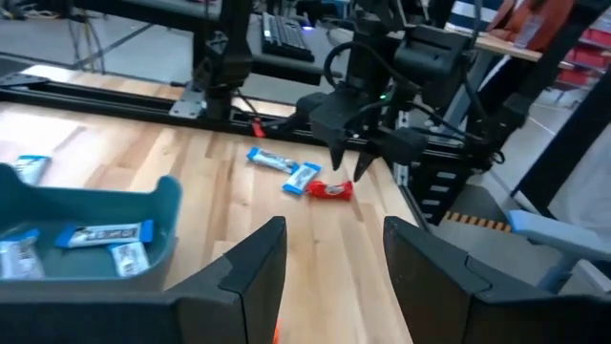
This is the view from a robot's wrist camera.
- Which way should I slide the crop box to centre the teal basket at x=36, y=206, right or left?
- left
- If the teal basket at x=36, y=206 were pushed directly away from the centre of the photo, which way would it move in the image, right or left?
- left
